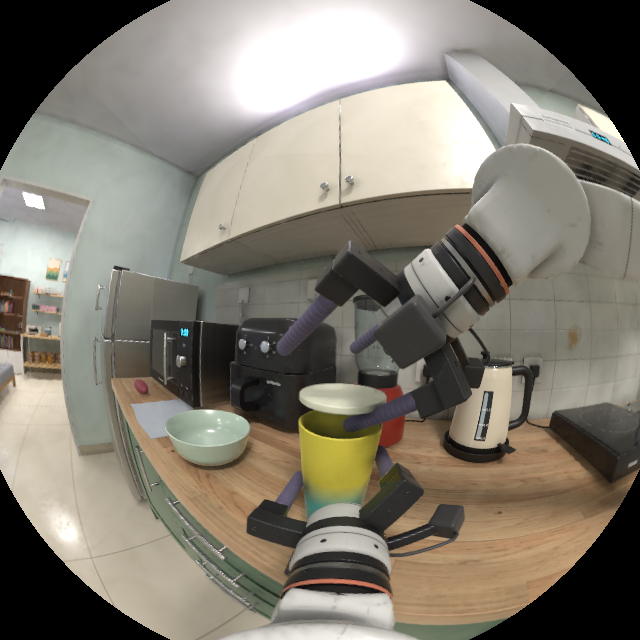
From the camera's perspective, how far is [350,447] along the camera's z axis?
0.556 ft

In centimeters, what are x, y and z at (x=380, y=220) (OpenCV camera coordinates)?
(16.8, -27.7, 53.2)

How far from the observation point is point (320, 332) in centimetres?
60.1

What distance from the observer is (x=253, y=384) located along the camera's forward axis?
518mm

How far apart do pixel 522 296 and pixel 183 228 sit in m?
2.473

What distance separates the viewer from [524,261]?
0.077 m

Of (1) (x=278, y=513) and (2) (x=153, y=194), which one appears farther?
(2) (x=153, y=194)

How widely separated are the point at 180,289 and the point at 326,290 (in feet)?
4.246

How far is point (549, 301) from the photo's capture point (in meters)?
0.408

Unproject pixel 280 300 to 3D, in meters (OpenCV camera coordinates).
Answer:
(-0.175, -0.086, 0.928)

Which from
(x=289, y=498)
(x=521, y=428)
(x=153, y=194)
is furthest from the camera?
(x=153, y=194)

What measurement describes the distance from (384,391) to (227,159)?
1.259 metres

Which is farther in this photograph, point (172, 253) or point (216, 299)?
point (172, 253)

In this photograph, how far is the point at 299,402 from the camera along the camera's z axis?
500 millimetres

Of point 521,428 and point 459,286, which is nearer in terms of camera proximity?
point 459,286

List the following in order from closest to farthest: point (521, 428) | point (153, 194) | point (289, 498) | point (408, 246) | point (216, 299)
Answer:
point (289, 498), point (521, 428), point (408, 246), point (216, 299), point (153, 194)

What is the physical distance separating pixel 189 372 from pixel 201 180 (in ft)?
7.102

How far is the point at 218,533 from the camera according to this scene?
0.156 metres

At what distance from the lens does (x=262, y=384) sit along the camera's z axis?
0.533 m

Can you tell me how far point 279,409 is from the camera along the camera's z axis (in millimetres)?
499

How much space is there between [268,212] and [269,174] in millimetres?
189

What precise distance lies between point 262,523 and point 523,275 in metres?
0.247

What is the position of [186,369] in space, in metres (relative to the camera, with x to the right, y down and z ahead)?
(-0.419, 0.155, 0.566)
